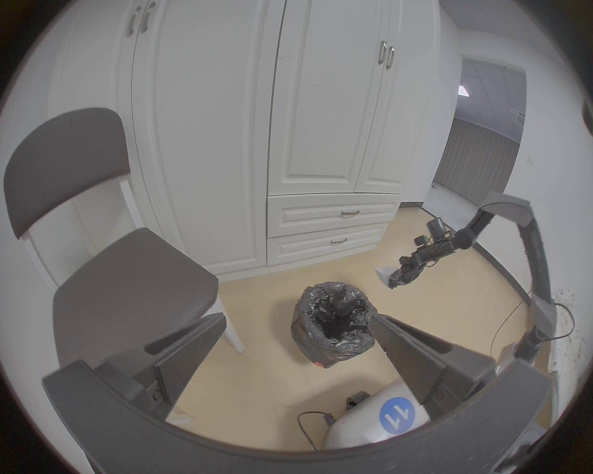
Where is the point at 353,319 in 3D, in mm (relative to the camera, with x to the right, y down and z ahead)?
(182, 261, 454)

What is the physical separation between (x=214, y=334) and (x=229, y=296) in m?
0.719

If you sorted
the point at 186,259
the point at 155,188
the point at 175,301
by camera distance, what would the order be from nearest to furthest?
1. the point at 175,301
2. the point at 186,259
3. the point at 155,188

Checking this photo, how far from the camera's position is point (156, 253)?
11.64 inches

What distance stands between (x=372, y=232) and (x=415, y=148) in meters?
0.554

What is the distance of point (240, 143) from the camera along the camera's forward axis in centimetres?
41.8

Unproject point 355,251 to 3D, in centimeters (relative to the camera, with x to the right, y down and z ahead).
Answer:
(39.4, 9.4, 101.6)

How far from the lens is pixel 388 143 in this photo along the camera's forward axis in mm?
590

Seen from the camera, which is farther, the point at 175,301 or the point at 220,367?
the point at 220,367

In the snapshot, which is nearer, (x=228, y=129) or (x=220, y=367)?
(x=228, y=129)

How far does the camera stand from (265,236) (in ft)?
2.180

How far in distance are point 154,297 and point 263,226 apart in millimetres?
460

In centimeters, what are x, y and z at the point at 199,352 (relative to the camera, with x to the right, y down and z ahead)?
(-4.9, 5.8, 6.2)

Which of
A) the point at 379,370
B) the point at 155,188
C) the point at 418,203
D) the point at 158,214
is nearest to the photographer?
the point at 155,188

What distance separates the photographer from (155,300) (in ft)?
0.695

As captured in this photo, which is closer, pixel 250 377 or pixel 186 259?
pixel 186 259

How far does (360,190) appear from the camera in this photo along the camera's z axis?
27.63 inches

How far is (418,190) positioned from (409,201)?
19.9 centimetres

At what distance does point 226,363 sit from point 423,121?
55.18 inches

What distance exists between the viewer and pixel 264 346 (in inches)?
21.45

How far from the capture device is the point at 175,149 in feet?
1.153

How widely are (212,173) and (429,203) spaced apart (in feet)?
10.473

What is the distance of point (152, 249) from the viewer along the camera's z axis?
0.998 ft
